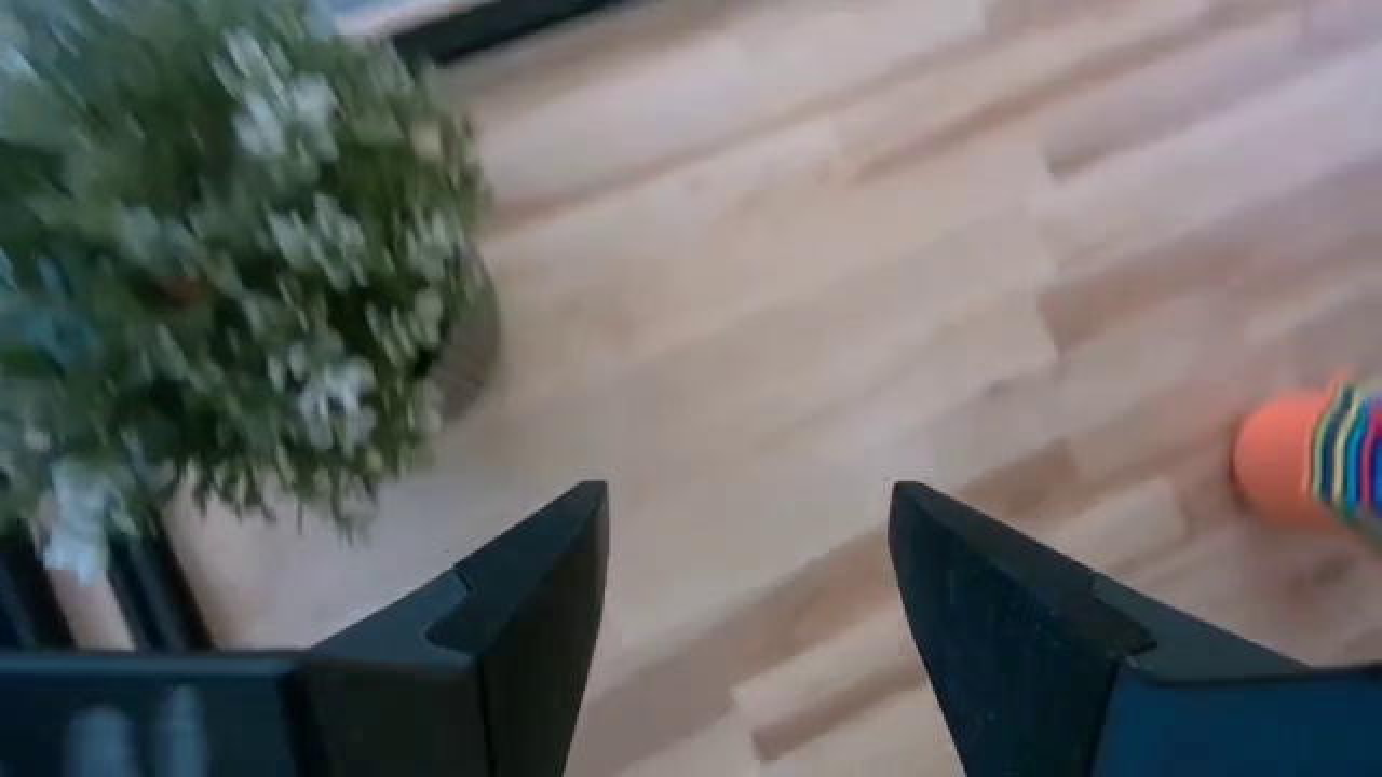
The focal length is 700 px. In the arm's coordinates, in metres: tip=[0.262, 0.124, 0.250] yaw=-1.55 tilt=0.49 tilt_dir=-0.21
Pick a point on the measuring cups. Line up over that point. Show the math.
Measuring cups: pixel (1313, 452)
Where the gripper would land: (658, 492)
Gap right in the image ≈ 0.335 m
Gap up in the image ≈ 0.018 m
Image right, in the arm's axes = (cos(yaw), sin(yaw)) = (cos(-1.55), sin(-1.55)) = (0.021, -1.000)
Image up, in the arm's axes = (-sin(yaw), cos(yaw)) = (1.000, 0.021)
Move = gap right × image right + gap up × image up = 0.335 × (0.021, -1.000) + 0.018 × (1.000, 0.021) = (0.025, -0.335) m
New position = tip + move = (0.262, 0.124) + (0.025, -0.335) = (0.287, -0.211) m
Distance to move = √(0.025² + (-0.335)²) = 0.336 m
Lined up to begin with (within 0.02 m)? 0.336 ≥ 0.02, so no
